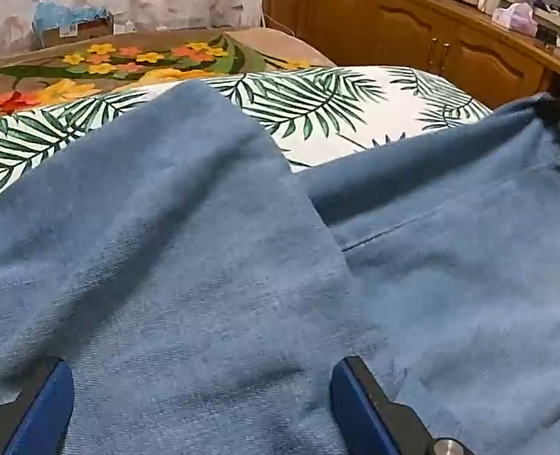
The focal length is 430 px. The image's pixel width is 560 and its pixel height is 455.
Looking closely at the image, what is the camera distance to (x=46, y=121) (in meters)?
0.235

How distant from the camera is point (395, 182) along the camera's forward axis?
0.191 m

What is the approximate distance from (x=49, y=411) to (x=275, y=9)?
2021 millimetres

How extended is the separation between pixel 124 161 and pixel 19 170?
103mm

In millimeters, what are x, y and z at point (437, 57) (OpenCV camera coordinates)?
(527, -544, 1239)

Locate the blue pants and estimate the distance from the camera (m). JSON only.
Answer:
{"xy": [143, 291], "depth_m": 0.118}

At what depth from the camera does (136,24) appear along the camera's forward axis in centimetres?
157.0

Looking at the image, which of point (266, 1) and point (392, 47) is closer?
point (392, 47)

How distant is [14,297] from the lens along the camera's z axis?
0.108m

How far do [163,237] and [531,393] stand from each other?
14.2 cm

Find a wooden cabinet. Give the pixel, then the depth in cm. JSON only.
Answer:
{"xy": [406, 21], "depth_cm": 128.9}

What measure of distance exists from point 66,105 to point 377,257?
214mm

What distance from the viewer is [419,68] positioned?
1315mm

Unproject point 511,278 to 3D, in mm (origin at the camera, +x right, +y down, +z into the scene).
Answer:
(107, 21, 173)

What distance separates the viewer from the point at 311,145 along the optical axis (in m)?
0.259

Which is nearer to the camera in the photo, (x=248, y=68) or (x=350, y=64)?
(x=248, y=68)

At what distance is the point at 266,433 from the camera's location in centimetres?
9.9

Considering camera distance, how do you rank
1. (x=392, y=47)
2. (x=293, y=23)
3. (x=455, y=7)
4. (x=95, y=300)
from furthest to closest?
(x=293, y=23) > (x=392, y=47) > (x=455, y=7) > (x=95, y=300)

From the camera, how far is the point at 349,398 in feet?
0.323
